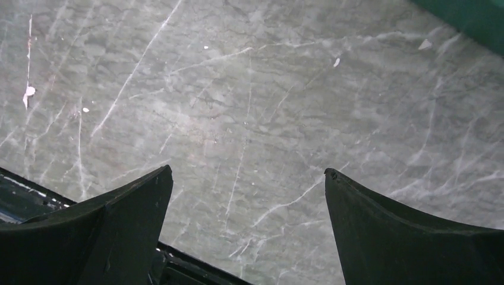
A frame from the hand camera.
The side-to-side move that centers the gripper on the green organiser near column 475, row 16 is 6in to the right.
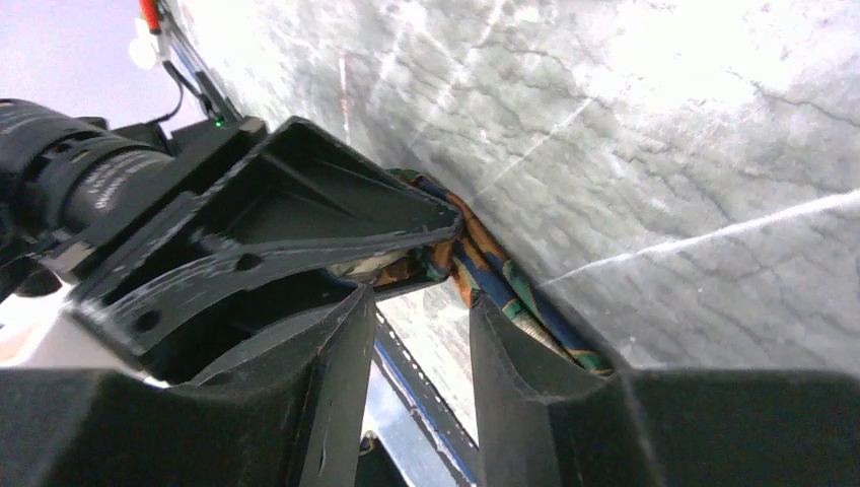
The side-to-side move that centers the gripper on the round black motor near column 73, row 166 is 5in to the left.
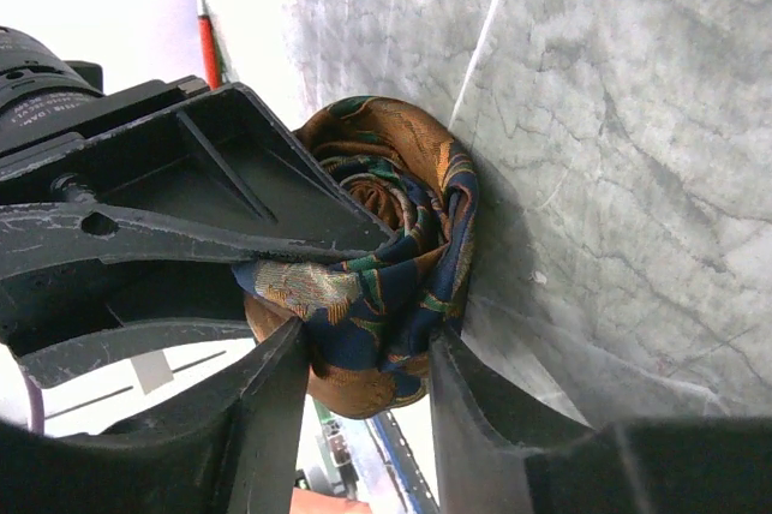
The side-to-side move that centers the gripper on the round black motor near column 1, row 84 is 5in to the left.
